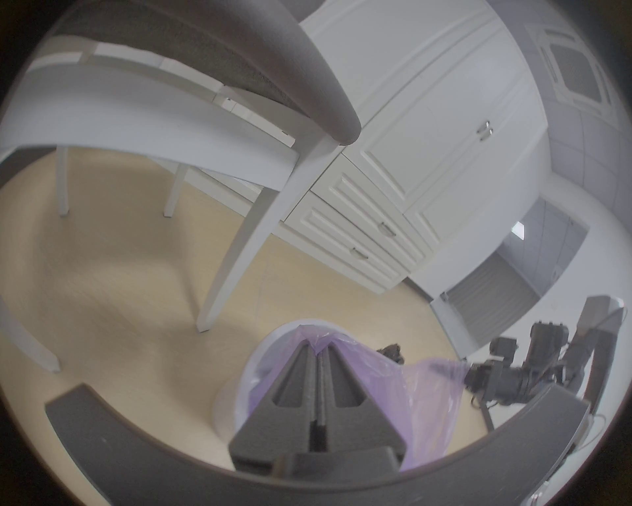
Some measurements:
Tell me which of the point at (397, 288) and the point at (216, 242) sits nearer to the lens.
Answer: The point at (216, 242).
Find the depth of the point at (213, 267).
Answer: 43.6 cm.
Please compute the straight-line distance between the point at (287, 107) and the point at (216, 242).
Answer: 48.1 cm.
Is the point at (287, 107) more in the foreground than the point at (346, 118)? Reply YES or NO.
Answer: NO.
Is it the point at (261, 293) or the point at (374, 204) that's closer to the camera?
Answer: The point at (261, 293).
